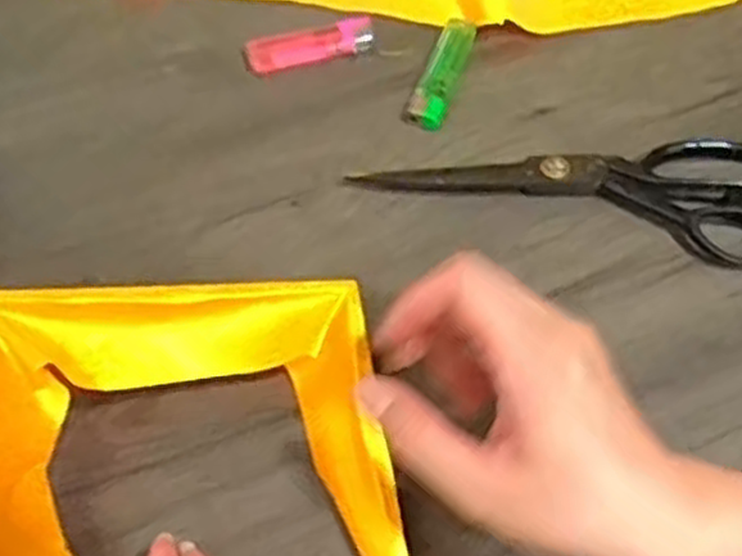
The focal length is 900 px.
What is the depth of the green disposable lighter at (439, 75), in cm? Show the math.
Endpoints: (466, 23), (419, 126)
Actual span ≈ 6.7 cm
Span in the image = √((466 − 419)² + (126 − 23)²) = 113 px
Distance = focal length × actual span / span in the image = 900 × 6.7 / 113 = 53.4 cm
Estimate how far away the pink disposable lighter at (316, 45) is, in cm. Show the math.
Endpoints: (245, 61), (373, 32)
Actual span ≈ 7.9 cm
Span in the image = √((373 − 245)² + (61 − 32)²) = 131 px
Distance = focal length × actual span / span in the image = 900 × 7.9 / 131 = 54.3 cm
